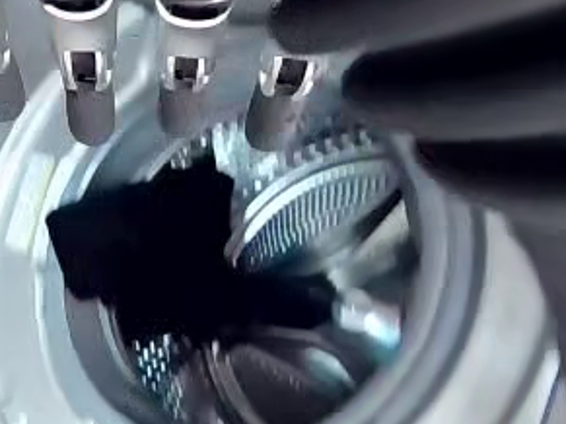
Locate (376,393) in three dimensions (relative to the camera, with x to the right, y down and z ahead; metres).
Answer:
(0.052, 0.104, 0.346)

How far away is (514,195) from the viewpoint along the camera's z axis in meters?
0.067

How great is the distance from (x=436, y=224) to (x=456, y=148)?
0.286 metres

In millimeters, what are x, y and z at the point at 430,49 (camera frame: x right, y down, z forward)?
(16, -17, 66)

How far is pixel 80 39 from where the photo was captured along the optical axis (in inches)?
5.16

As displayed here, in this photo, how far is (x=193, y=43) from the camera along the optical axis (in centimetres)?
14.9

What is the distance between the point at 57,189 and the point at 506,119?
484mm

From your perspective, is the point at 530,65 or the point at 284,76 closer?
the point at 530,65

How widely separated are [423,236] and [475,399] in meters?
0.092

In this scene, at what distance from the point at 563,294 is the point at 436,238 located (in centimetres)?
24.5

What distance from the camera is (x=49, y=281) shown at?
0.476 metres

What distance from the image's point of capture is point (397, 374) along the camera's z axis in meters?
0.343

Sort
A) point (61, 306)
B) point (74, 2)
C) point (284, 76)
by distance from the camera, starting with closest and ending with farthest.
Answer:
point (74, 2), point (284, 76), point (61, 306)

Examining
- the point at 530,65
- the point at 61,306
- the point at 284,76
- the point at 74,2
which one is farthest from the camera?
the point at 61,306

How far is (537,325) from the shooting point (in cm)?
30.7

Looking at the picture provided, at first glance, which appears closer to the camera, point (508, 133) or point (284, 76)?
point (508, 133)

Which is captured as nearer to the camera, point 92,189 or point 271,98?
point 271,98

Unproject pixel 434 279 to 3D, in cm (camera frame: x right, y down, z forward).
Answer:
(8.3, 3.8, 34.3)

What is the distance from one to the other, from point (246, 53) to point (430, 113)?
40.7 cm

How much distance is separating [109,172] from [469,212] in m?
0.290

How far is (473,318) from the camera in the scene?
1.066 ft

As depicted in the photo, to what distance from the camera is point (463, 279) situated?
1.089 ft

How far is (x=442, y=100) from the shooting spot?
0.214 feet
